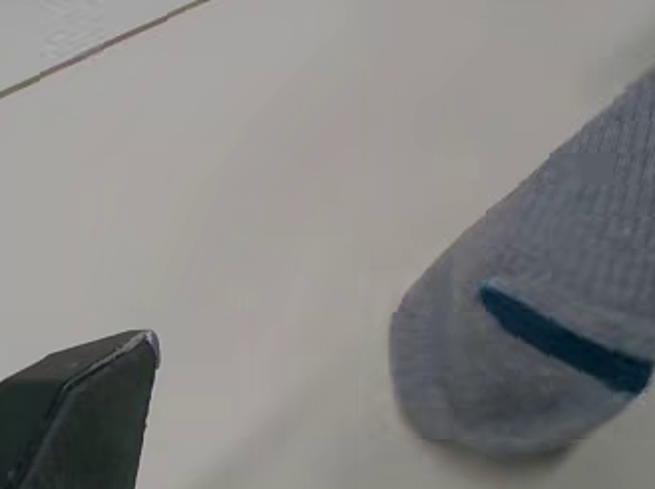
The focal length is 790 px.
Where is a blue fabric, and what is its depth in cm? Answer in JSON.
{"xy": [612, 368], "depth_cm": 16.7}
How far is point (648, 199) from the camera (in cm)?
17.3
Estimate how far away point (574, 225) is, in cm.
17.7
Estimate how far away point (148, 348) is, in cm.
10.0
